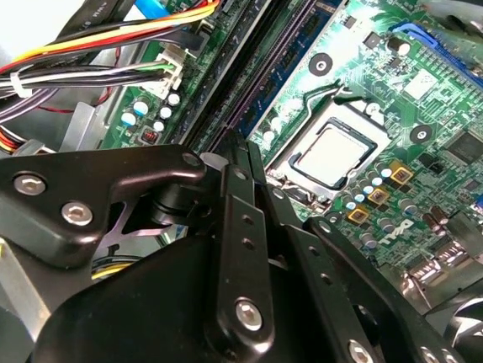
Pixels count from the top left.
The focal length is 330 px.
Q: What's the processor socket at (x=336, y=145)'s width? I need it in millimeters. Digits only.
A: 56
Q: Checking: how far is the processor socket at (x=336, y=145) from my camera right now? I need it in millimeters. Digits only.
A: 189
